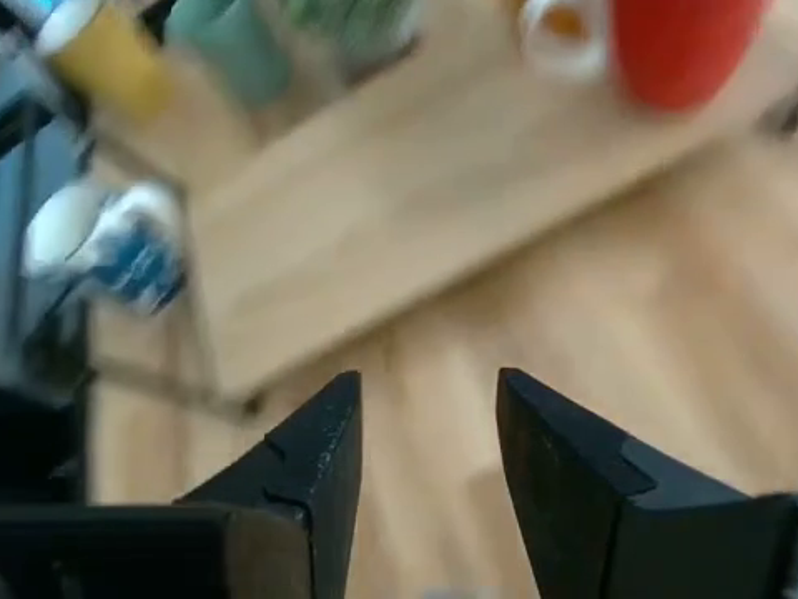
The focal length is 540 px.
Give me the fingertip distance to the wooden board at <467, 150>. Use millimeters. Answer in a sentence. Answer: The gap from the gripper tips to the wooden board at <467, 150> is around 279mm.
